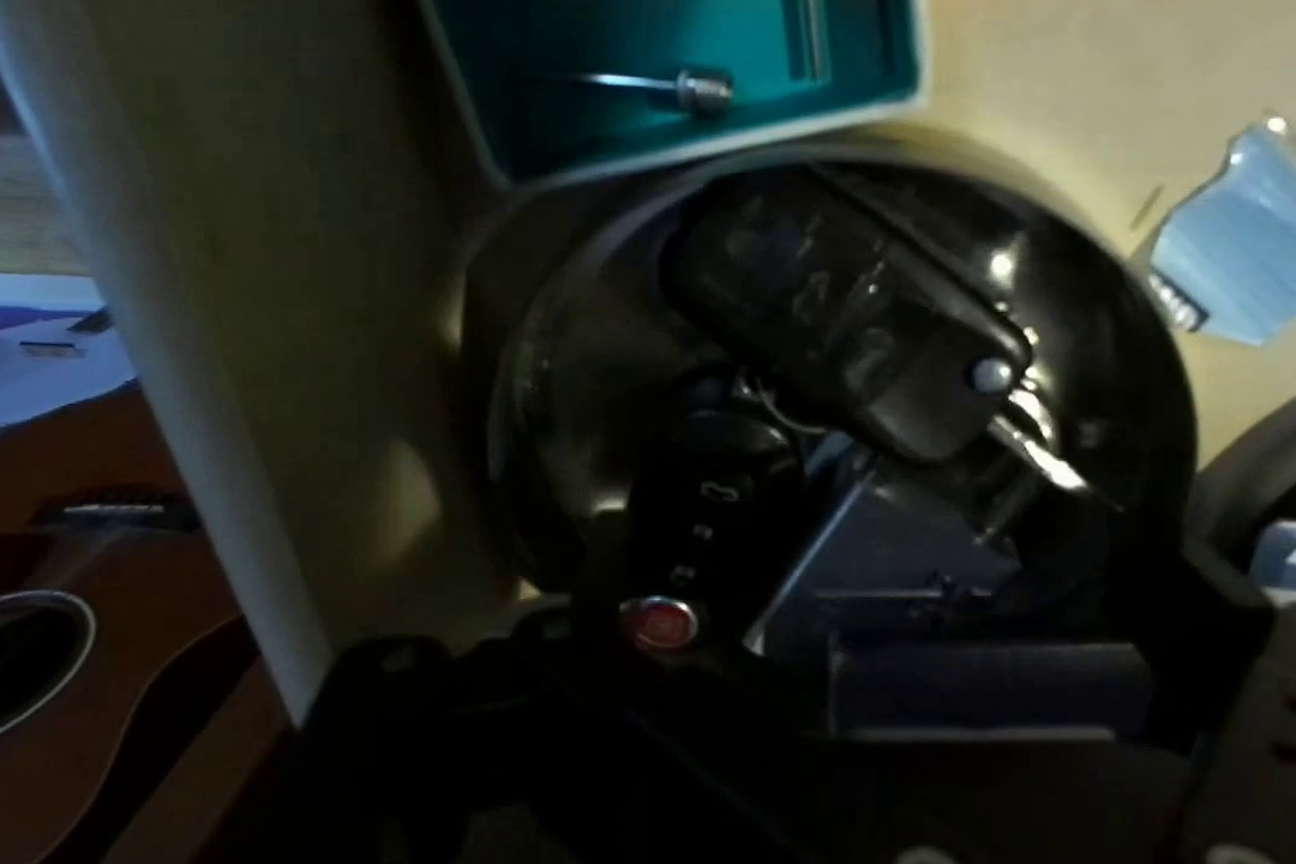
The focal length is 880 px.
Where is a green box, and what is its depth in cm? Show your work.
Pixel: (609, 125)
Endpoints: (468, 91), (915, 91)
Apparent size = 915 - 468 = 447 px
Real size ≈ 6.8 cm
Distance from the camera = focal length × real size / apparent size = 880 × 6.8 / 447 = 13.4 cm
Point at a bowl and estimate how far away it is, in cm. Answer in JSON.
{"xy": [597, 311], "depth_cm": 16.6}
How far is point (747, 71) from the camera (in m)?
0.14
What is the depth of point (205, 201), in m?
0.10
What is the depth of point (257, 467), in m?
0.12
